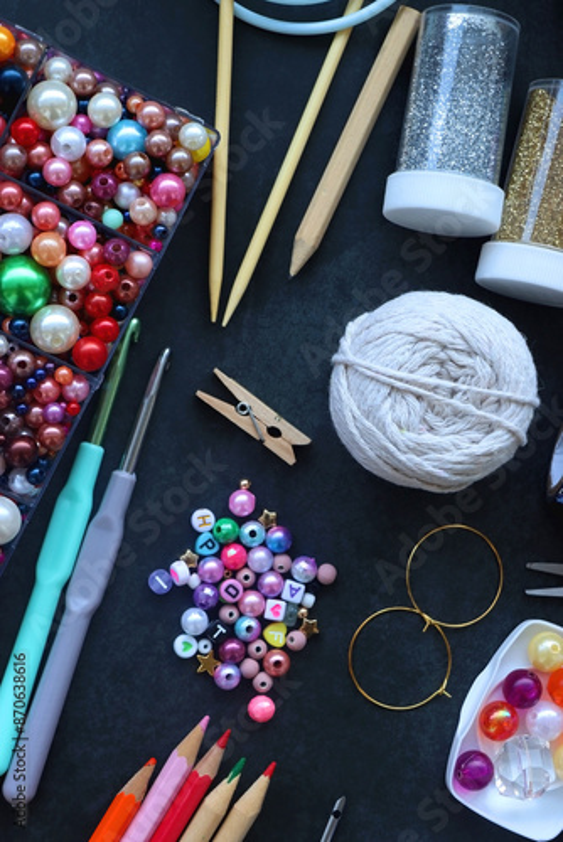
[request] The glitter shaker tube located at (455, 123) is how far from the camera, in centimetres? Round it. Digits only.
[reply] 61
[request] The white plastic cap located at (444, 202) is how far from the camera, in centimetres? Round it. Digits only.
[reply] 59
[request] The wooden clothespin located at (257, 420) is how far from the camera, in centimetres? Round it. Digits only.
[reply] 62
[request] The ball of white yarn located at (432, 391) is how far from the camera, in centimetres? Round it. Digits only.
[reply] 59
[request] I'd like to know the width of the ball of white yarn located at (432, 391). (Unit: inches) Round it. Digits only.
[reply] 3
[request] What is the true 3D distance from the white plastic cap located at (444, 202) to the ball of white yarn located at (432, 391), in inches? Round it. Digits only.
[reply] 3
